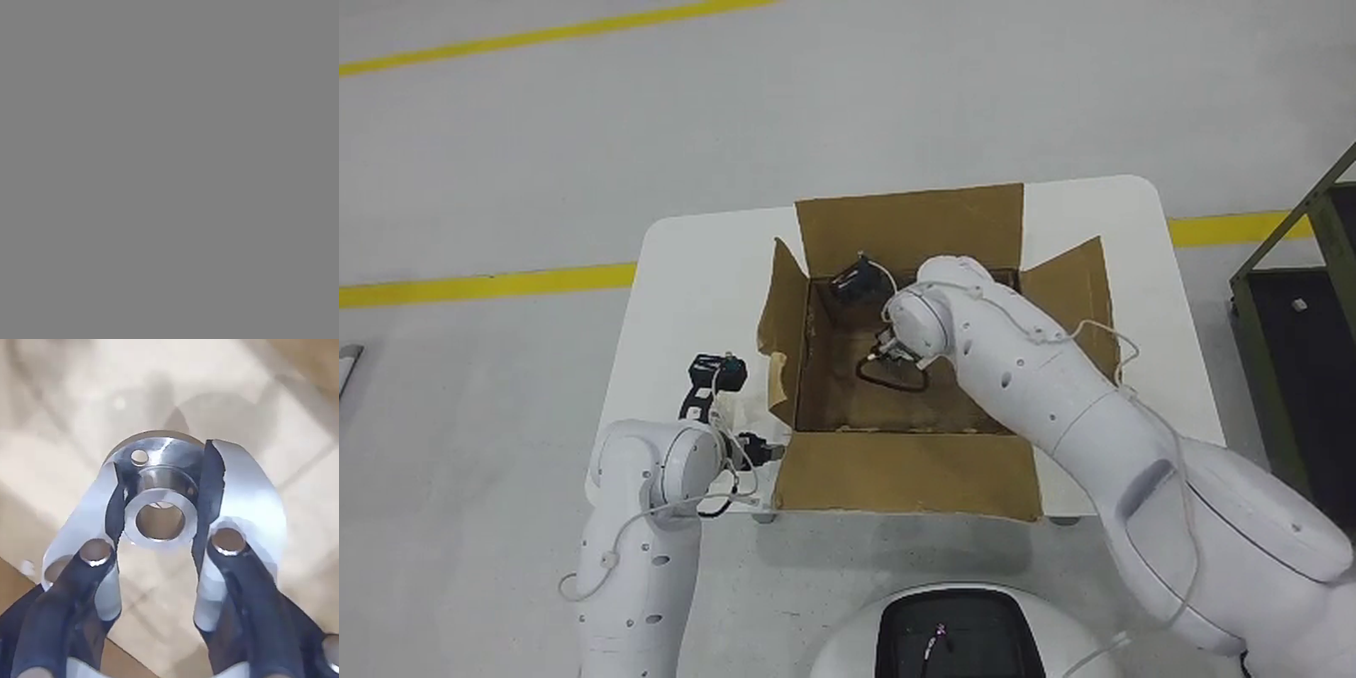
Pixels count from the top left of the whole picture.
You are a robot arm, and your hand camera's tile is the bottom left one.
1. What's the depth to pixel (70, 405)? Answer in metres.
0.182 m
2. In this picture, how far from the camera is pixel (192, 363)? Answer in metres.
0.164 m
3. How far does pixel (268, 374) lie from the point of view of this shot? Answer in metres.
0.163 m
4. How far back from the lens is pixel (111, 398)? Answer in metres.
0.178 m
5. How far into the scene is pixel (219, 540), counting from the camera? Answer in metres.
0.091 m
